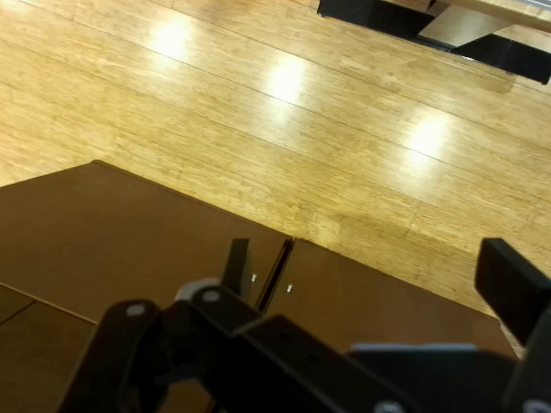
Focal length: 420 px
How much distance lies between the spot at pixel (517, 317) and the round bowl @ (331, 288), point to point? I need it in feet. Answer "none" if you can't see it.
none

Along the viewing direction, how far away is the spot at pixel (350, 207)? I need it in feet.
about 4.6 feet

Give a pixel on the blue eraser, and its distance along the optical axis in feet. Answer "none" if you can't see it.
none

Taking depth into account, what's the distance between the spot at pixel (76, 268) and the spot at pixel (364, 65)? I need it in feet.
about 3.2 feet

i need the depth for the glossy wood-plank floor @ (237, 160)
I need it in feet. Answer "none" if you can't see it.
about 4.7 feet

